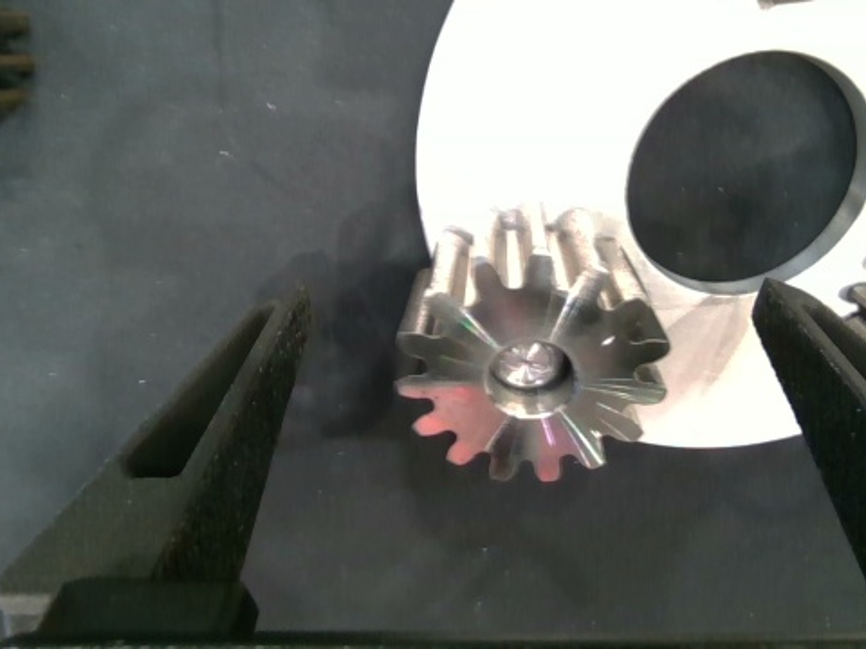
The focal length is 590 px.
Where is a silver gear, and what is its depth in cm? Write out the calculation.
Pixel: (533, 332)
Endpoints: (397, 339), (666, 350)
Apparent size = √((666 - 397)² + (350 - 339)²) = 269 px
Real size ≈ 4.6 cm
Distance = focal length × real size / apparent size = 590 × 4.6 / 269 = 10.1 cm
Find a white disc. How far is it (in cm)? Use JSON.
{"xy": [556, 73], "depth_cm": 11.5}
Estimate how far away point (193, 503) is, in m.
0.074
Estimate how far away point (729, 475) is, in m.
0.166
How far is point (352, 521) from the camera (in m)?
0.181
